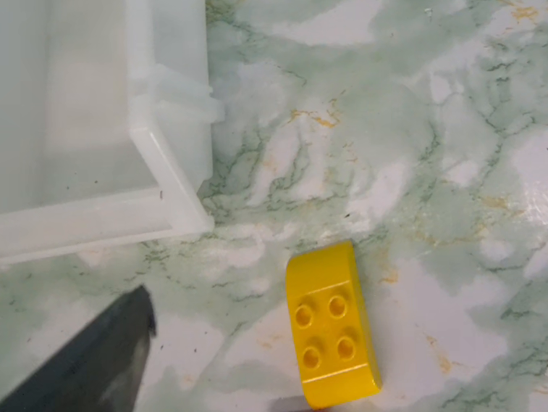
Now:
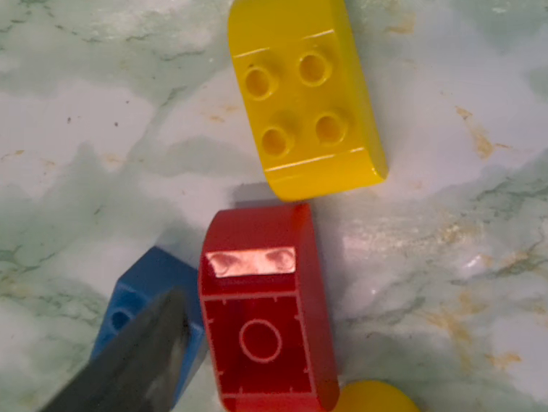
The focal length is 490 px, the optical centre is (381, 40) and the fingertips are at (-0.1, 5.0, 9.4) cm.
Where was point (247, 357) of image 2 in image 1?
out of view
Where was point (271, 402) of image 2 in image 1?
out of view
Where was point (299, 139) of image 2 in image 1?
[326, 357]
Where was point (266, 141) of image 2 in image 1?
[305, 357]
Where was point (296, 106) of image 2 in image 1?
[325, 333]
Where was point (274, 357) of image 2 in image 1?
out of view
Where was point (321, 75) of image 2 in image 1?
[342, 311]
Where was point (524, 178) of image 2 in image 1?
[472, 388]
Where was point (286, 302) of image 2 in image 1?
out of view
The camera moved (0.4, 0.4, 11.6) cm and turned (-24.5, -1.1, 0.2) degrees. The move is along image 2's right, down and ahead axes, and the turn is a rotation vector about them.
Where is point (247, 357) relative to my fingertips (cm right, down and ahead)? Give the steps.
Match in image 1: out of view, so can't triangulate
Depth by eye: about 14.9 cm
Right of the camera: about -4.1 cm
Down from the camera: about 9.1 cm
From the fingertips = (right, down, depth) - fingertips = (-4.1, 9.1, 14.9) - (-0.1, 5.0, 9.4) = (-4.0, 4.1, 5.5) cm
Would closing now pinch that exact spot? no
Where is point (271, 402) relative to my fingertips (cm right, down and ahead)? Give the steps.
Match in image 1: out of view, so can't triangulate
Depth by eye: about 14.8 cm
Right of the camera: about -3.4 cm
Down from the camera: about 10.3 cm
From the fingertips = (right, down, depth) - fingertips = (-3.4, 10.3, 14.8) - (-0.1, 5.0, 9.4) = (-3.3, 5.3, 5.4) cm
Would closing now pinch that exact spot? no
